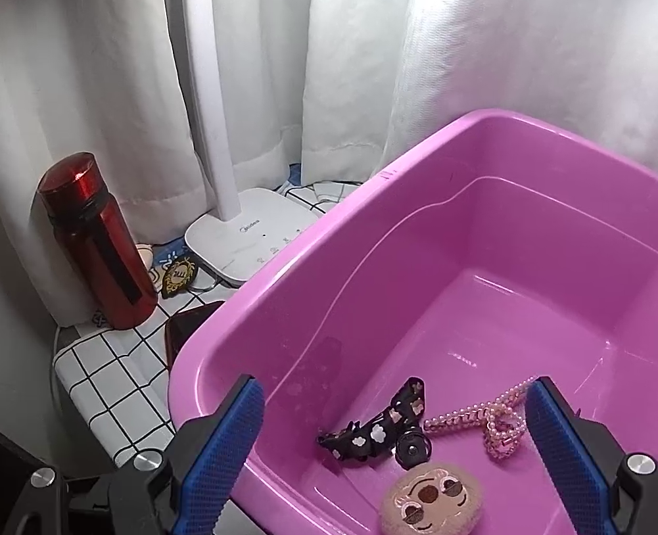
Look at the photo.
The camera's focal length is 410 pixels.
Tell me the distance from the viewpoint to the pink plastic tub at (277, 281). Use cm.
19.1
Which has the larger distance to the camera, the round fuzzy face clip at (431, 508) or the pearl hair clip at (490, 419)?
pearl hair clip
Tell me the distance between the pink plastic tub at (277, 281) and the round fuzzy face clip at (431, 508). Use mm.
185
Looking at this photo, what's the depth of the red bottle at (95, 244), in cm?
33.2
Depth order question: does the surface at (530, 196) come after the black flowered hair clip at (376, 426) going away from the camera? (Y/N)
Y
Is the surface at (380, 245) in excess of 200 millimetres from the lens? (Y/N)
Y
